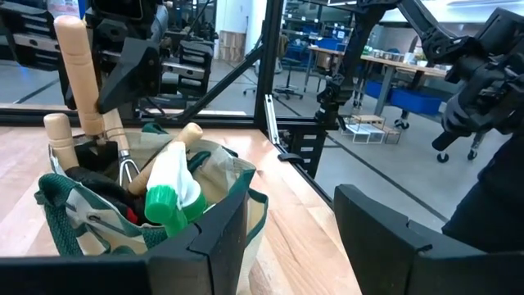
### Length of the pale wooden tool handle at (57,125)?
About 0.049m

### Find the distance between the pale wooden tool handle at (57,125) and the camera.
About 0.223m

